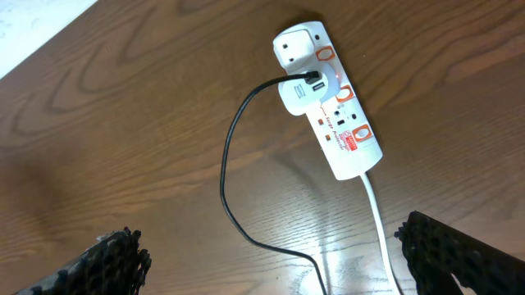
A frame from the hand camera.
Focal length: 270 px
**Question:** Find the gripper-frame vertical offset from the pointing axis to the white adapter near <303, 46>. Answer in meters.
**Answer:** 0.048 m up.

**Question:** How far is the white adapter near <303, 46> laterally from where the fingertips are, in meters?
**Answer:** 0.052 m right.

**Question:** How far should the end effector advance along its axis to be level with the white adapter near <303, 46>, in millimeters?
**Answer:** Around 278 mm.

